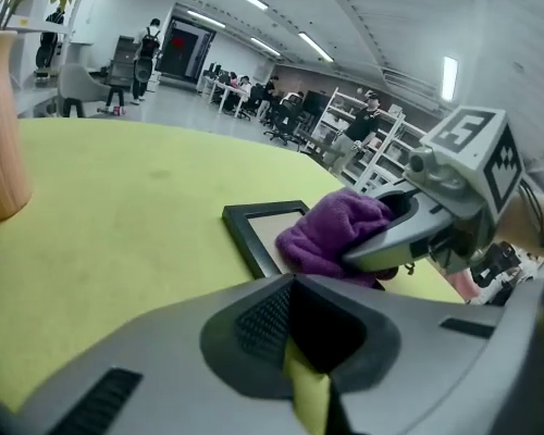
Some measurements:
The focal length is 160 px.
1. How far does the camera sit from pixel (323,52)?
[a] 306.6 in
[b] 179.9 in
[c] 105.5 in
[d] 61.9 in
[c] 105.5 in
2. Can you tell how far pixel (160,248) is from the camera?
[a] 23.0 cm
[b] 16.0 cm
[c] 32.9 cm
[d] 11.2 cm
[d] 11.2 cm
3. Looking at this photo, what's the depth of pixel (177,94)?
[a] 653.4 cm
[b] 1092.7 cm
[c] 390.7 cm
[c] 390.7 cm
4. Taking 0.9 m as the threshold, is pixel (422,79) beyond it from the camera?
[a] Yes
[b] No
[a] Yes
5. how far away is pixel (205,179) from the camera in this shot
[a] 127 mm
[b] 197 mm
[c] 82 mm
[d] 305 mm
[b] 197 mm
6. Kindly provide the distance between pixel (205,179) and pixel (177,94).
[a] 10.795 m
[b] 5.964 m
[b] 5.964 m
